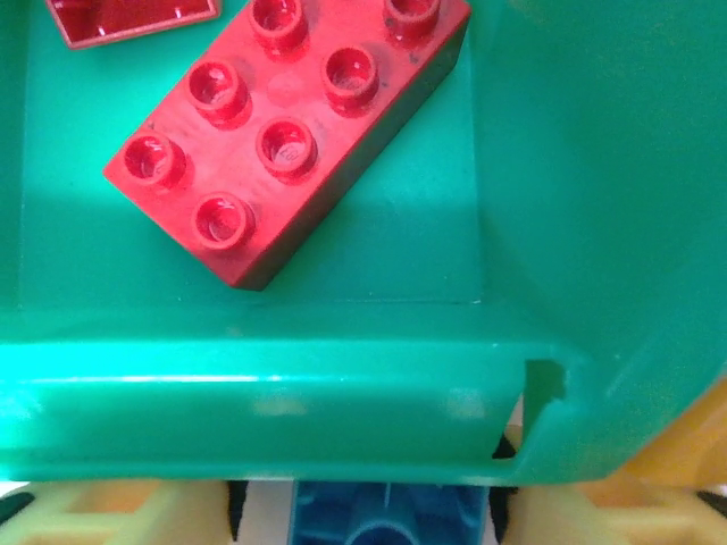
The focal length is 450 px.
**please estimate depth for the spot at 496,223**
Around 8.8 centimeters.

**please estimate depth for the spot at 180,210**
Around 8.2 centimeters.

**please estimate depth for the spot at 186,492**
Around 6.5 centimeters.

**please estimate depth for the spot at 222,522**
Around 7.9 centimeters.

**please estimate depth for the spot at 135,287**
Around 10.2 centimeters.

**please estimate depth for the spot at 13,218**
Around 10.2 centimeters.

